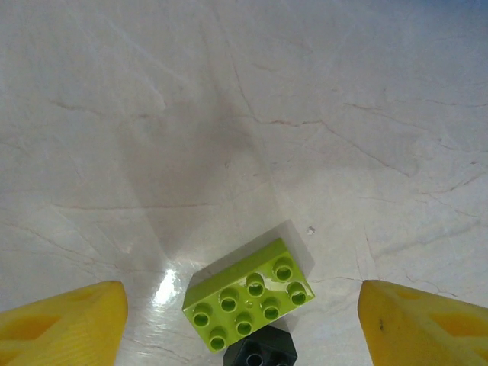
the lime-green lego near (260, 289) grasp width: 3.5 centimetres
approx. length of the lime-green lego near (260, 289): 6.1 centimetres
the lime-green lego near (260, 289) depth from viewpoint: 15.3 centimetres
